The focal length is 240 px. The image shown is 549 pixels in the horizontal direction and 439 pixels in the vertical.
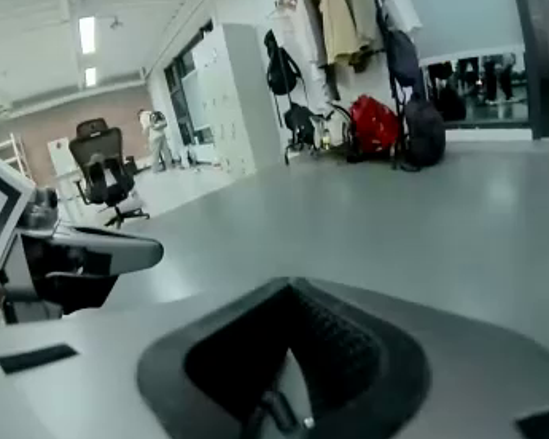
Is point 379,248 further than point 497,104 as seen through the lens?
No

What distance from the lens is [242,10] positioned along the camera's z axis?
7.111 ft

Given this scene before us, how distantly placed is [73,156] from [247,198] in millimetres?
1713

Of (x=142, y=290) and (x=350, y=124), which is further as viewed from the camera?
(x=350, y=124)

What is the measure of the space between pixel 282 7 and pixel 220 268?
6.909ft

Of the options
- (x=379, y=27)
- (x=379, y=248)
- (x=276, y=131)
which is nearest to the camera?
(x=379, y=248)

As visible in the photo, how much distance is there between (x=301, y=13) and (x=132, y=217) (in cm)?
268.5

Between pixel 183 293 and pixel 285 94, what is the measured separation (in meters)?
2.001

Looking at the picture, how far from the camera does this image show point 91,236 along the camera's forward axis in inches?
7.48

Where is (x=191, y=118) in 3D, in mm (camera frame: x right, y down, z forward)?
(-2046, -2361, 5277)

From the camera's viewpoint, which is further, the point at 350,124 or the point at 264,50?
the point at 264,50

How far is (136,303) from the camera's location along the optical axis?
0.944m

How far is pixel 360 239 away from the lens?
93.7 centimetres

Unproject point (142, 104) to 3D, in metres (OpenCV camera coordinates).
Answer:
(-3.731, -3.000, 5.649)

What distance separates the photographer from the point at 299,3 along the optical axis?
1296mm

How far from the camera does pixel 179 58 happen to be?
14.976ft

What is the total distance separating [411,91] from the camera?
4.256ft

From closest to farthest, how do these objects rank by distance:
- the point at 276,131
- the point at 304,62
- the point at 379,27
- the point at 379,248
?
1. the point at 379,248
2. the point at 379,27
3. the point at 304,62
4. the point at 276,131

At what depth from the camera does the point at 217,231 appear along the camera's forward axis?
1.335 meters

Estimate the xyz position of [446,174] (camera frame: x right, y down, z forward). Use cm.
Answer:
(98.3, -21.6, 117.0)

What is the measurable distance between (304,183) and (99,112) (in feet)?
21.236

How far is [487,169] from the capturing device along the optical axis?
1059 mm

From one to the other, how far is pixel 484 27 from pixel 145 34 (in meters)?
5.323
